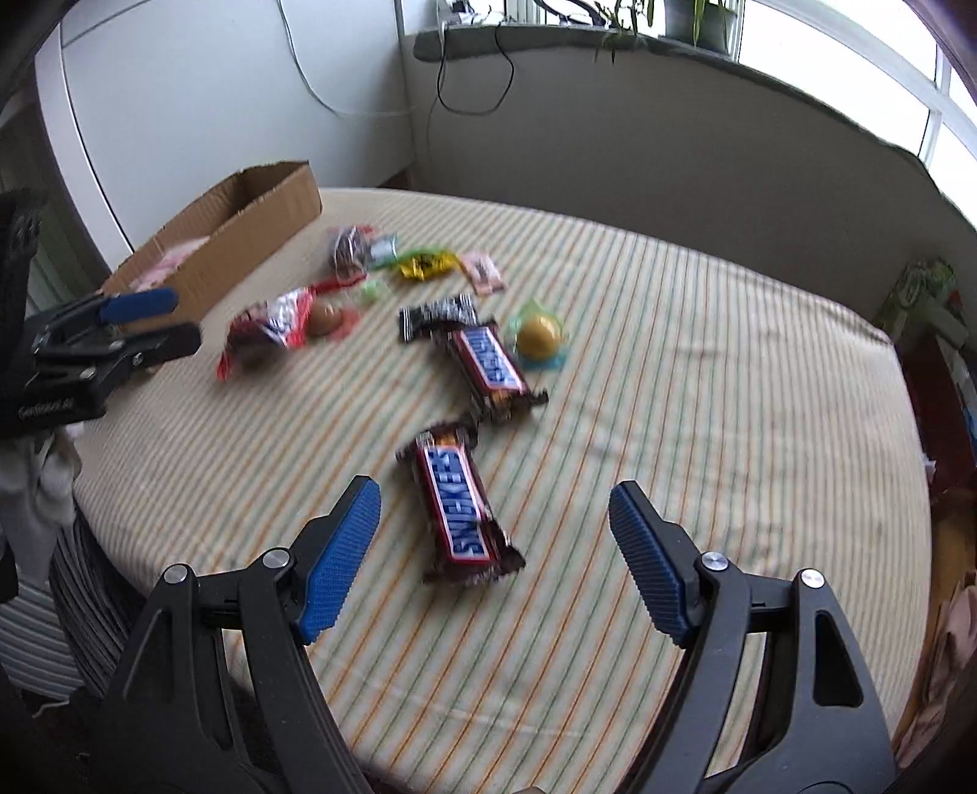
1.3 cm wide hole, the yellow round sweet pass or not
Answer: no
